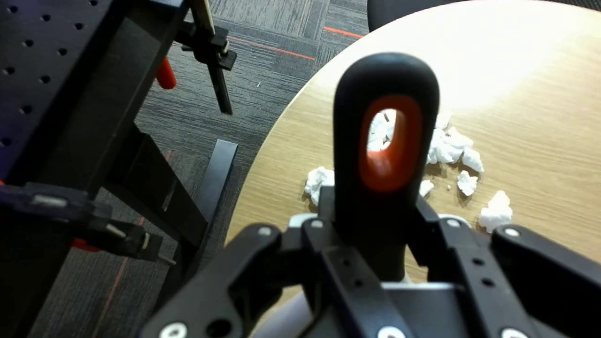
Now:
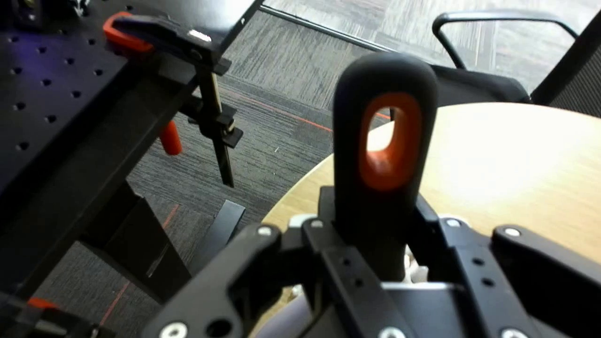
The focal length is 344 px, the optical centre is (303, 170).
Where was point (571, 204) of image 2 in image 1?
[542, 88]
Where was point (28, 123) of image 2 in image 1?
[42, 58]
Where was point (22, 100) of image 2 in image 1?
[29, 37]
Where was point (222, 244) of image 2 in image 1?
[220, 184]
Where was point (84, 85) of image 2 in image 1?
[83, 16]
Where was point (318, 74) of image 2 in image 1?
[290, 1]
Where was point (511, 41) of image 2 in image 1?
out of view
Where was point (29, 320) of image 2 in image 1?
[103, 215]
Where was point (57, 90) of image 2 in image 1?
[59, 24]
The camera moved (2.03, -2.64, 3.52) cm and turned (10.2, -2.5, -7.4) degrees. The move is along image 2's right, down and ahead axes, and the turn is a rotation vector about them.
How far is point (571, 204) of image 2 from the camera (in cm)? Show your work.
In image 1: (542, 88)
Lens distortion: small
Corrected for the turn = (542, 88) rotated by (-10.2, 2.5, 7.4) degrees = (565, 182)
Shift in y = 182 − 204 = -22 px
Pixels from centre = 182 − 170 = 12 px
Depth = (focal length × move down − pixels from centre × move ahead) / shift = (344 × (-2.64) − 12 × 3.52) / (-22) = (-908.16 − 42.24) / (-22) = -950.4 / (-22) = 43.2 cm
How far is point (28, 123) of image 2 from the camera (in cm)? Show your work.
In image 1: (42, 58)
Lens distortion: small
Corrected for the turn = (42, 58) rotated by (-10.2, 2.5, 7.4) degrees = (88, 96)
Shift in x = 88 − 28 = 60 px
Pixels from centre = 88 − 303 = -215 px
Depth = (focal length × move right − pixels from centre × move ahead) / shift = (344 × 2.03 − (-215) × 3.52) / 60 = (698.32 − (-756.8)) / 60 = 1455.12 / 60 = 24.3 cm
